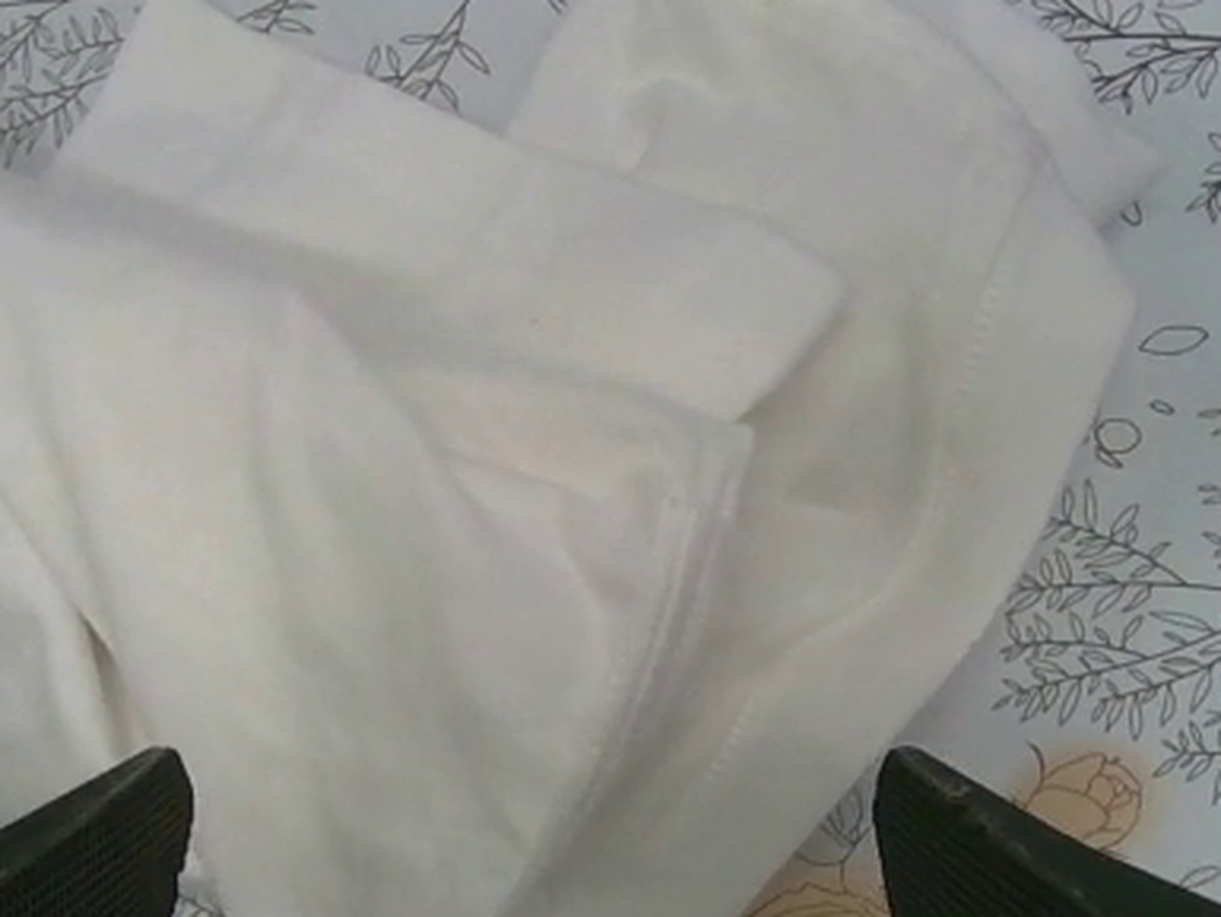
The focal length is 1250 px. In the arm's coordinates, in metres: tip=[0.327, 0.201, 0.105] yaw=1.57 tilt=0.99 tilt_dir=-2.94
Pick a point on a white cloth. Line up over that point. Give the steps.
White cloth: pixel (528, 502)
Going straight down, the gripper lands at: (563, 776)
Offset right in the picture ≈ -0.007 m
Offset up in the picture ≈ 0.037 m
Picture right, in the arm's axes = (cos(yaw), sin(yaw)) = (cos(1.57), sin(1.57)) = (0.001, 1.000)
Picture up, in the arm's axes = (-sin(yaw), cos(yaw)) = (-1.000, 0.001)
Move = offset right × picture right + offset up × picture up = -0.007 × (0.001, 1.000) + 0.037 × (-1.000, 0.001) = (-0.037, -0.007) m
New position = tip + move = (0.327, 0.201) + (-0.037, -0.007) = (0.290, 0.194) m
Distance to move = √((-0.037)² + (-0.007)²) = 0.038 m
Lined up to begin with (within 0.02 m)? 0.038 ≥ 0.02, so no
